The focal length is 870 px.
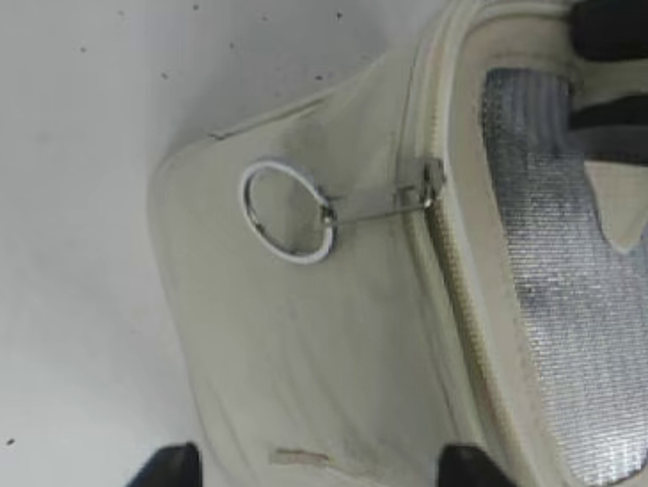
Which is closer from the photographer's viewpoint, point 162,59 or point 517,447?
point 517,447

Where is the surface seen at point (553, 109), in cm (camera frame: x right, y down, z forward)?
(5.6, -3.3, 21.8)

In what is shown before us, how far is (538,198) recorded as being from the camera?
0.693ft

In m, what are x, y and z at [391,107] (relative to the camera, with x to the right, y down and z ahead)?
(0.015, -0.030, 0.196)

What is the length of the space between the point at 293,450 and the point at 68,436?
0.248 feet

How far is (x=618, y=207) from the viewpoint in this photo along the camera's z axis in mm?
230

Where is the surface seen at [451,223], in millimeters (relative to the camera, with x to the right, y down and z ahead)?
(27, -4, 187)

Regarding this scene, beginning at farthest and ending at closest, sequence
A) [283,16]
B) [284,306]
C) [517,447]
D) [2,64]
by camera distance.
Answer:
[283,16]
[2,64]
[284,306]
[517,447]

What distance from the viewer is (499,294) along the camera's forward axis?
0.196 metres

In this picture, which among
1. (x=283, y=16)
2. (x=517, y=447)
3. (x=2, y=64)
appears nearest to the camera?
(x=517, y=447)

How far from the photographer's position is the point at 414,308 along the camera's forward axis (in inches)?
7.48

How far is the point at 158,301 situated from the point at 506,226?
5.50 inches

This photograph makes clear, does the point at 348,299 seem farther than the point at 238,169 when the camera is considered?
No

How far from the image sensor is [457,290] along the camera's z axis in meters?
0.187

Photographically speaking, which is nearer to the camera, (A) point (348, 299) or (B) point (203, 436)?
(A) point (348, 299)

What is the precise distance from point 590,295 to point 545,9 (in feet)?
0.232

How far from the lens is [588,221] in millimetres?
222

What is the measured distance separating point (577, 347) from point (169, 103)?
0.168 meters

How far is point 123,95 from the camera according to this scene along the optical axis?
0.981 ft

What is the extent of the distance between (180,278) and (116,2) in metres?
0.097

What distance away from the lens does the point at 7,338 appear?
265mm

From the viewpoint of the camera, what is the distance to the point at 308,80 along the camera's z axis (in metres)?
0.349

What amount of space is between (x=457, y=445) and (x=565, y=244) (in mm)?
112
